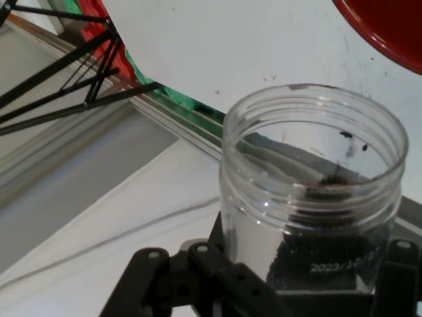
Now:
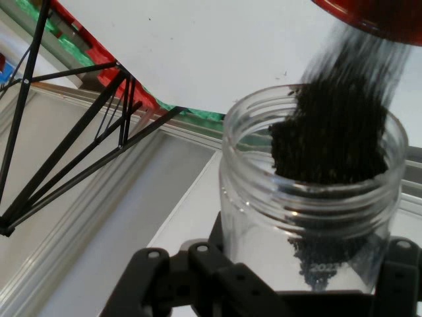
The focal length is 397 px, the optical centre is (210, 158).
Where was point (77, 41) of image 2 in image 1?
out of view
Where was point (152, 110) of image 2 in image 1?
[127, 80]
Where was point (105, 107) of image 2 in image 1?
[78, 63]
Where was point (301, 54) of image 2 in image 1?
[296, 62]
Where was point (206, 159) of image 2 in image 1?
[167, 144]
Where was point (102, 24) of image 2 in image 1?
out of view
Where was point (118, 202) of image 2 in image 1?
[64, 160]
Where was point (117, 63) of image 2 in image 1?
[107, 21]
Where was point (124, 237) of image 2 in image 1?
[60, 197]
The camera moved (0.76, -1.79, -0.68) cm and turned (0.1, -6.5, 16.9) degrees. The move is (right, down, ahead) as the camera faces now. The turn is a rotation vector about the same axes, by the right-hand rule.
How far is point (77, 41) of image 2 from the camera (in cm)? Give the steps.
Same point in image 1: out of view, so can't triangulate
Depth by eye ≈ 94.7 cm
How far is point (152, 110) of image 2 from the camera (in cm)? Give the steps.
Same point in image 1: (127, 80)
Lens distortion: small
With the camera's turn undone = (127, 80) rotated by (-0.1, 6.5, -16.9) degrees = (154, 103)
Shift in y = 103 - 110 = -7 px, too small to triangulate
Depth by eye ≈ 109.8 cm
